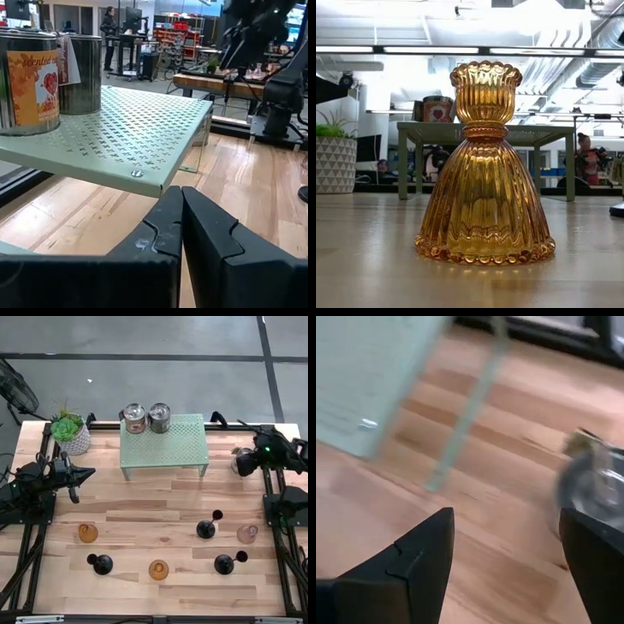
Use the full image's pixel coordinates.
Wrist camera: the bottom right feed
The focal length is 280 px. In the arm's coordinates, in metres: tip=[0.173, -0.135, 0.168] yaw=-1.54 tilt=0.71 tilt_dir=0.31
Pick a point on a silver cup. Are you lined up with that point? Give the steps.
Silver cup: at (608, 493)
Spot straight below the gripper: (532, 545)
Offset right in the image ≈ 0.062 m
Offset up in the image ≈ 0.031 m
Image right, in the arm's axes = (cos(yaw), sin(yaw)) = (cos(-1.54), sin(-1.54)) = (0.031, -1.000)
Image up, in the arm's axes = (-sin(yaw), cos(yaw)) = (1.000, 0.031)
Move = offset right × image right + offset up × image up = 0.062 × (0.031, -1.000) + 0.031 × (1.000, 0.031) = (0.033, -0.061) m
Goal = tip + move = (0.173, -0.135) + (0.033, -0.061) = (0.206, -0.196) m
Length of the move = √(0.033² + (-0.061)²) = 0.069 m
Lined up (within 0.02 m)? 0.069 ≥ 0.02, so no
